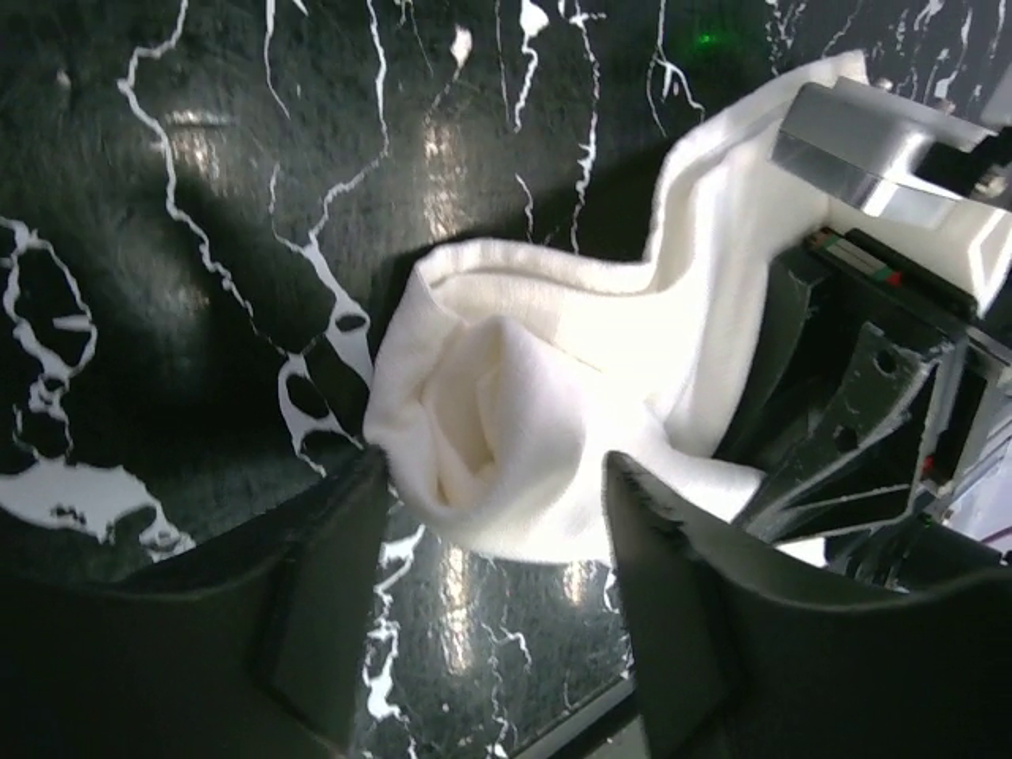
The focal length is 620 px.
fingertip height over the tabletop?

I'd estimate 0.027 metres.

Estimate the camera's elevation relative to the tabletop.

It's 0.128 metres up.

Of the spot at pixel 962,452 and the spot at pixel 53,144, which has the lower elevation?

It's the spot at pixel 53,144.

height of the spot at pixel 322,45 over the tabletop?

Its height is 0.000 metres.

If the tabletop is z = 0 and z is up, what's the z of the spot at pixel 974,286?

It's 0.074 metres up.

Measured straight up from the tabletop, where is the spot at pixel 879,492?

Its height is 0.065 metres.

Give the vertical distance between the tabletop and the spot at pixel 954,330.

Its height is 0.075 metres.

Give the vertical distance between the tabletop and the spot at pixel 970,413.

Its height is 0.083 metres.

